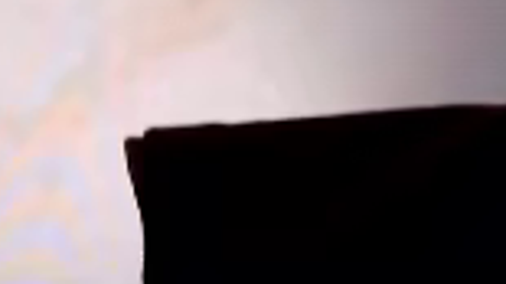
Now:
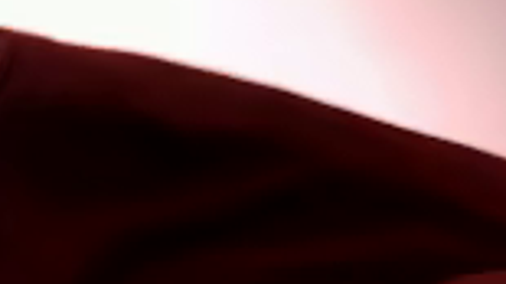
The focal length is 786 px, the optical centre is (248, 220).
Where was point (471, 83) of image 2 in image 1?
out of view
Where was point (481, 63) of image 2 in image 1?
out of view
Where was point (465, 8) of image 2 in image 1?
out of view
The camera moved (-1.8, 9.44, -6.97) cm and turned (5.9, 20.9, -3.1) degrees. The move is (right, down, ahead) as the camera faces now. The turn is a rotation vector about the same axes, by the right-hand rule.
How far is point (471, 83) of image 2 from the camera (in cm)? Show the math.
Match in image 1: out of view, so can't triangulate
Estimated depth ≈ 44.2 cm
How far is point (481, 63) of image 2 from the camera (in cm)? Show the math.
Match in image 1: out of view, so can't triangulate
Estimated depth ≈ 44.6 cm
